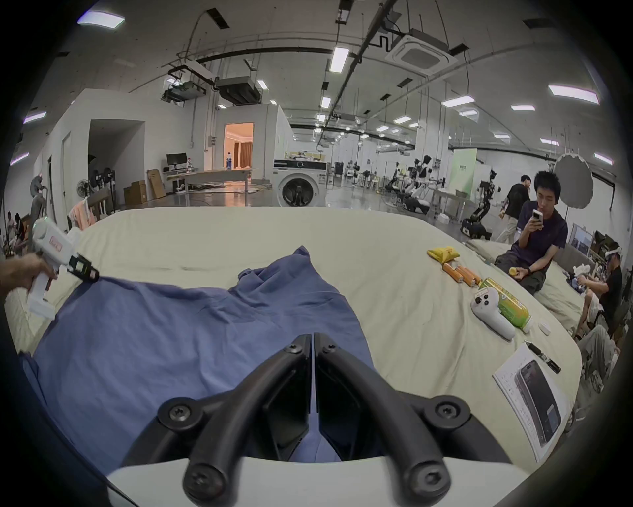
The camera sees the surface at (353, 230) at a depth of 67 cm.
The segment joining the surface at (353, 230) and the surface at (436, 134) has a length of 733 cm.
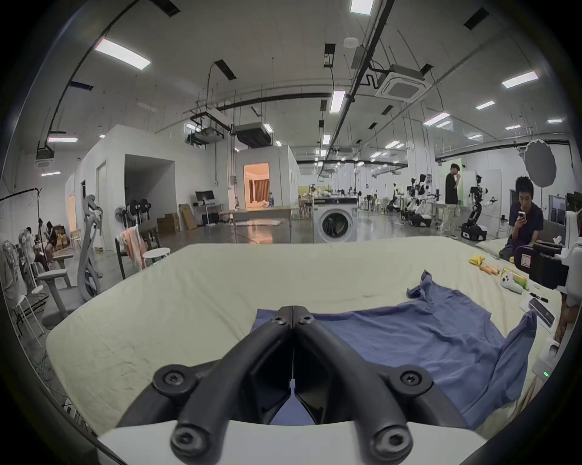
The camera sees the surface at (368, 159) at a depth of 773 cm.
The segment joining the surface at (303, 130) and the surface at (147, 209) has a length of 829 cm.
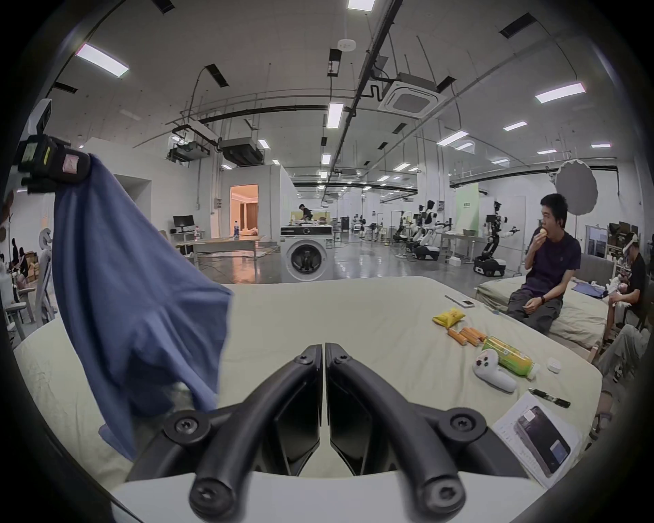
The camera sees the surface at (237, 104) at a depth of 459 cm.
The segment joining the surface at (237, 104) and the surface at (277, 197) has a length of 376 cm.
